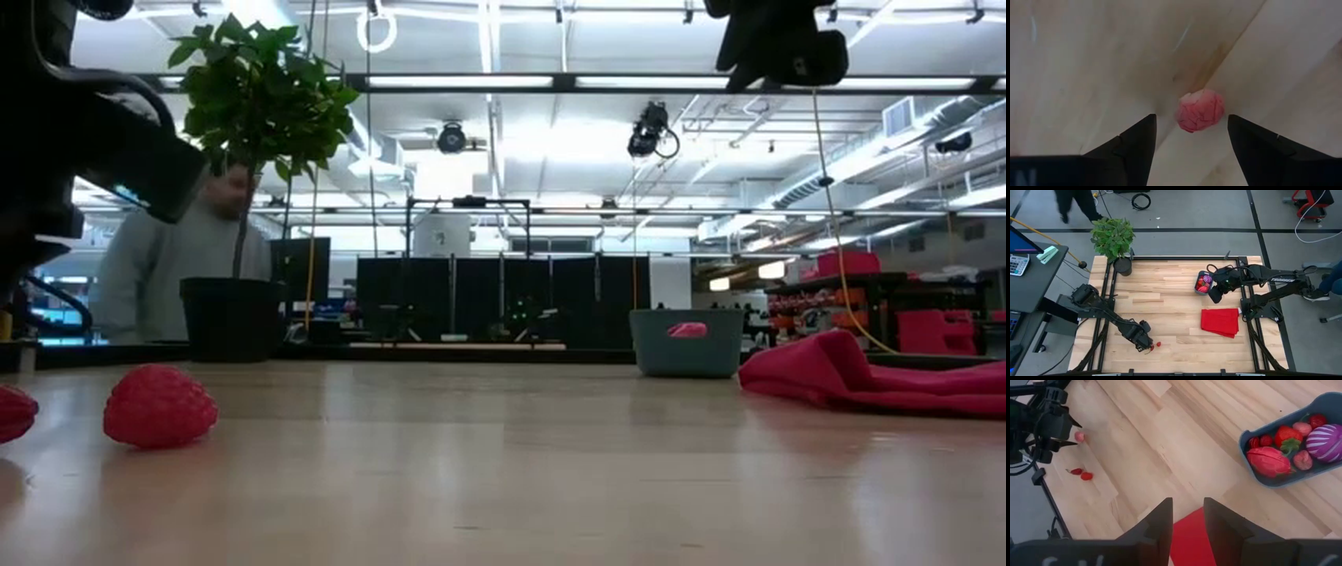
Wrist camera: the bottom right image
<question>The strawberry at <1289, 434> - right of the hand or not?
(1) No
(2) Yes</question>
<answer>2</answer>
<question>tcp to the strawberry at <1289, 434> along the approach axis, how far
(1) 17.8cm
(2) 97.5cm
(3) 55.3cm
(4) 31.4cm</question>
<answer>1</answer>
